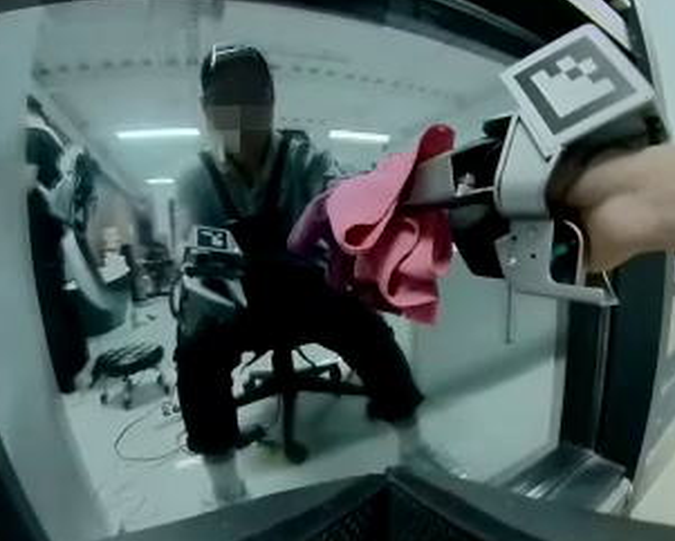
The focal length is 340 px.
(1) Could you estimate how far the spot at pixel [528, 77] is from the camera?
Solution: around 164 mm
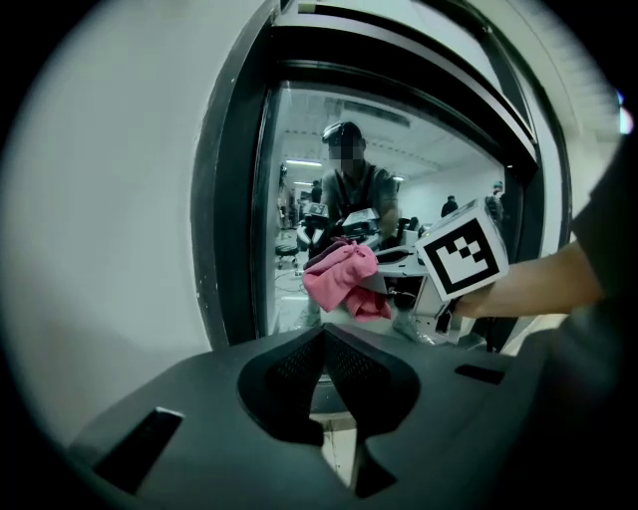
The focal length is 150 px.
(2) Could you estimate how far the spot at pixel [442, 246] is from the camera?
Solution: around 108 mm
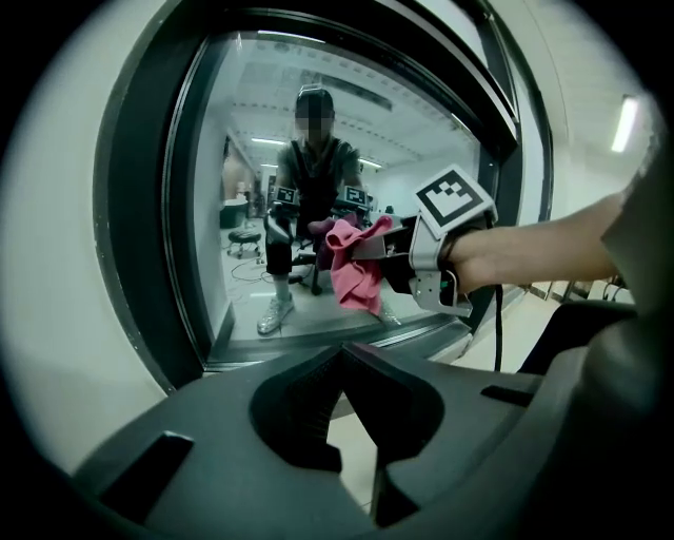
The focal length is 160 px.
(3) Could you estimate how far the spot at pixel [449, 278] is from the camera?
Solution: around 152 mm
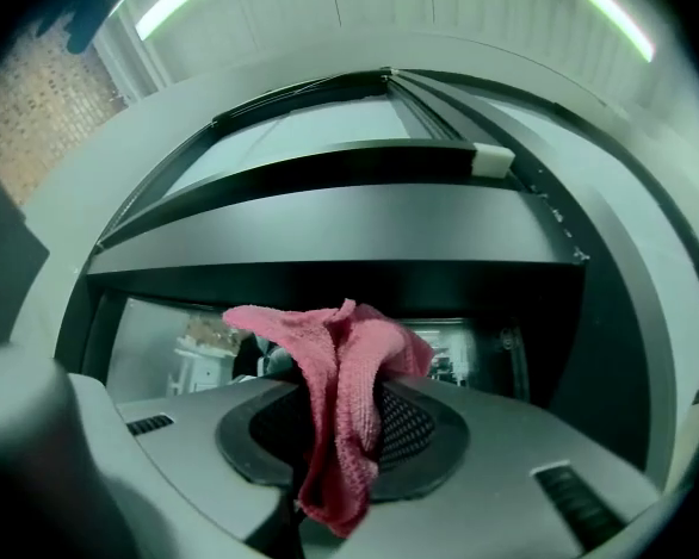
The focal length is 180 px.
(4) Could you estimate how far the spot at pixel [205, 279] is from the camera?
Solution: around 127 mm
